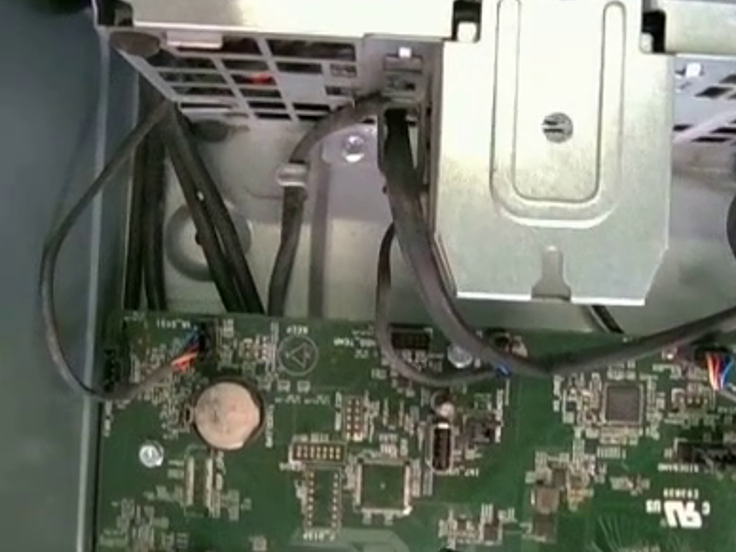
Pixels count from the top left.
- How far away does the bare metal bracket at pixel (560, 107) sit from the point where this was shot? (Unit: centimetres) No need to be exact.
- 15 cm
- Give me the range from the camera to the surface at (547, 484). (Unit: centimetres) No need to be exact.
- 23 cm
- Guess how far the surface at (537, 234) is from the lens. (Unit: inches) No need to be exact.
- 6 in
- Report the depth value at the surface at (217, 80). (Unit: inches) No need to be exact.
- 8 in
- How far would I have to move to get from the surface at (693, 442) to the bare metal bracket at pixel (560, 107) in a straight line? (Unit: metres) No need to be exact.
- 0.13 m
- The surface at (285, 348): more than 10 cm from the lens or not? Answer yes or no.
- yes
